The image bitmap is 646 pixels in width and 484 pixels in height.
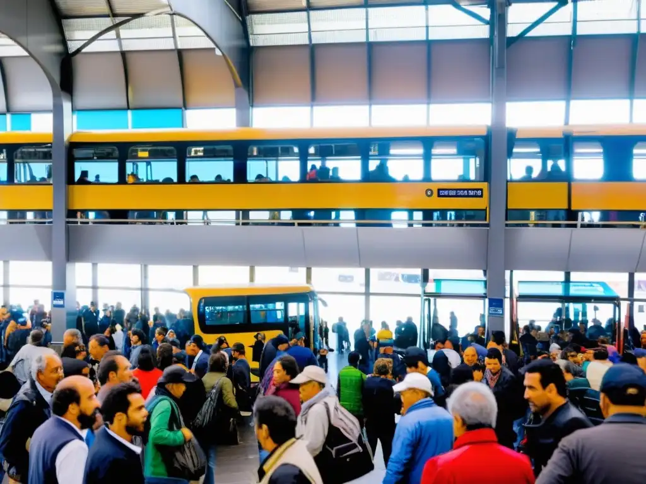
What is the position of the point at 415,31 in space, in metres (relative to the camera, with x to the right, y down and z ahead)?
(3.09, -7.06, 19.66)

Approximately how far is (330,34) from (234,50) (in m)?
3.55

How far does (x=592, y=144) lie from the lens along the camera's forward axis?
13.6m

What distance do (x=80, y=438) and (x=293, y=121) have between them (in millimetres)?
17447

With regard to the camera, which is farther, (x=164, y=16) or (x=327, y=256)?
(x=164, y=16)

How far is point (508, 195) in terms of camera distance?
14.1 meters

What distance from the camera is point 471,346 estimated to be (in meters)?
8.14

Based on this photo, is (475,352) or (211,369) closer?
(211,369)

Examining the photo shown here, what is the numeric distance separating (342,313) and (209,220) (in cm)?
690

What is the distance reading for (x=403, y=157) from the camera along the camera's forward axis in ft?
45.6

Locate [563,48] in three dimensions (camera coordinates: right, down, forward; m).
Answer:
(7.81, -6.27, 19.05)

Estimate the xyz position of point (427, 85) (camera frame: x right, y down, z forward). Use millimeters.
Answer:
(3494, -5247, 19656)

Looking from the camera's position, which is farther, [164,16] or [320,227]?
[164,16]

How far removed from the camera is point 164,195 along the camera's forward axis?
14.9 m

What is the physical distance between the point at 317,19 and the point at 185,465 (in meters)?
18.0

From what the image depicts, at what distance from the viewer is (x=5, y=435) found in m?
4.47

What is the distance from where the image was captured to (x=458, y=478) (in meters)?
3.08

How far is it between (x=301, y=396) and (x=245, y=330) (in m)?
9.19

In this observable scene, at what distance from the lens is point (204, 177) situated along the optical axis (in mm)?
14695

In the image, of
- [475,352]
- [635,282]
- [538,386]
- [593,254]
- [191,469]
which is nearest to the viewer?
[538,386]

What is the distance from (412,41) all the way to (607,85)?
6442mm

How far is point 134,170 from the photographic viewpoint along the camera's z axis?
15.0 m

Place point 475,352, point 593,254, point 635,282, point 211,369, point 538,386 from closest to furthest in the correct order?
point 538,386, point 211,369, point 475,352, point 593,254, point 635,282
